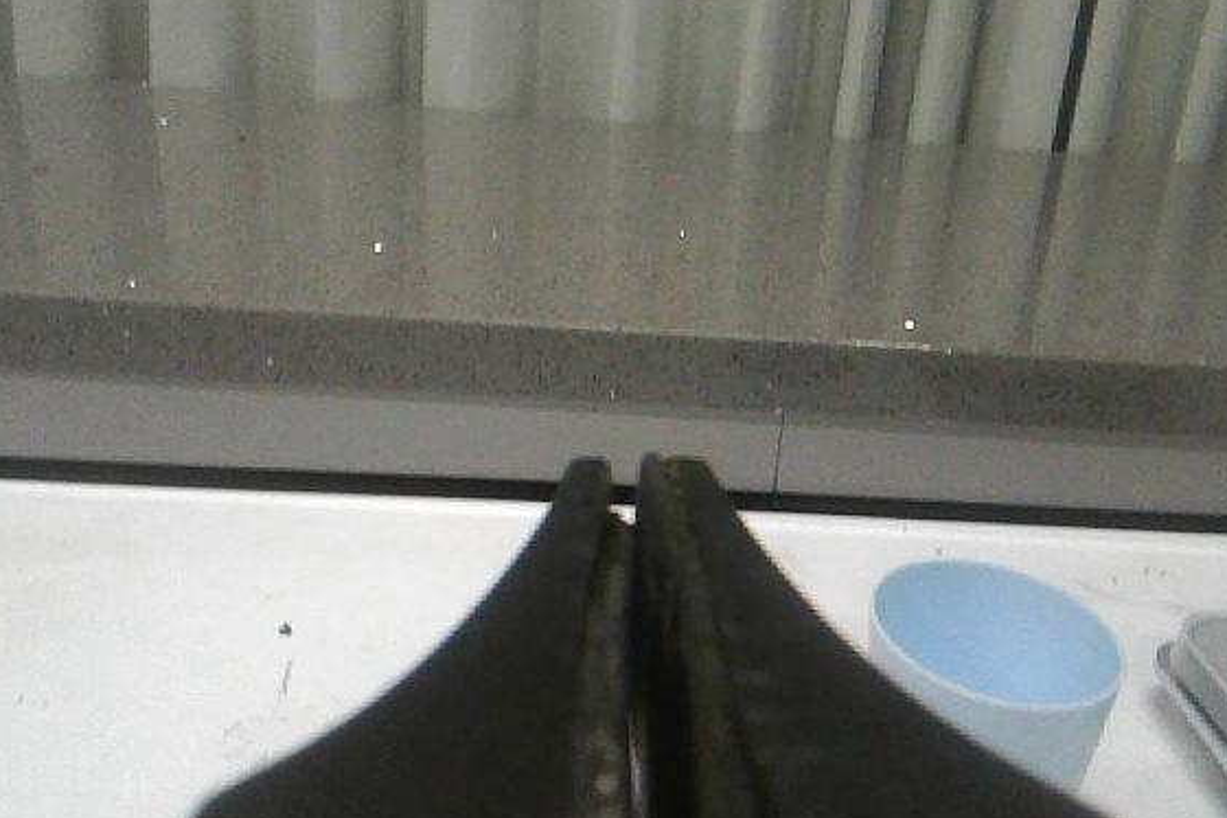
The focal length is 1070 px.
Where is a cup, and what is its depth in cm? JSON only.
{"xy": [1008, 659], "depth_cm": 36.8}
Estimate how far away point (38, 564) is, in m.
0.468
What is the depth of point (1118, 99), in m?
1.121
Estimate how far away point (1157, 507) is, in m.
0.582
